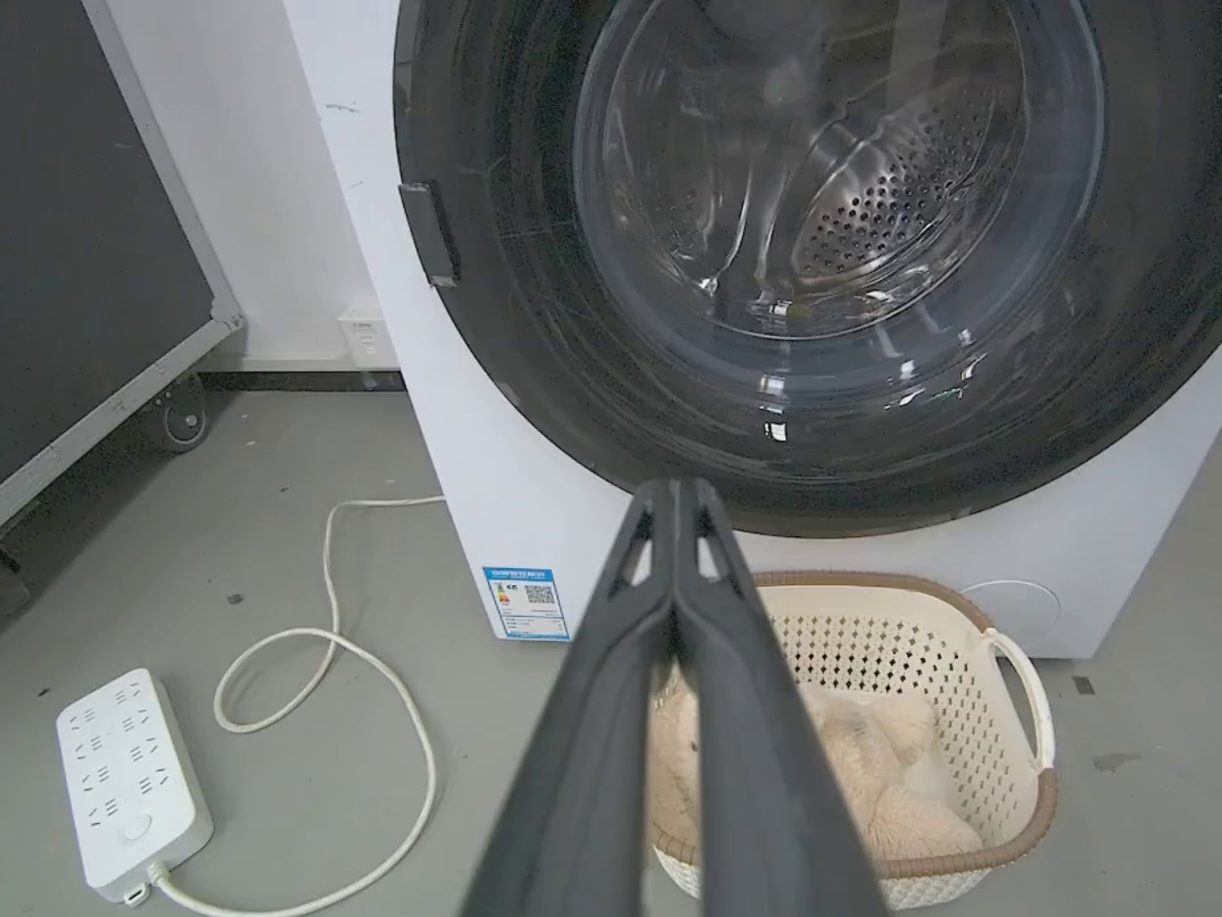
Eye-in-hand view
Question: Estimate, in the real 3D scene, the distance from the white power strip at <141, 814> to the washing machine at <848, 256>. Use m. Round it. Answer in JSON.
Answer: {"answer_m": 0.77}

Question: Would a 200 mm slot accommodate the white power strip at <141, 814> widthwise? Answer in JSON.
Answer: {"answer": true}

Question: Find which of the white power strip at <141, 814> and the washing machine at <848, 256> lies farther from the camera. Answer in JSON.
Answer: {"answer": "white power strip"}

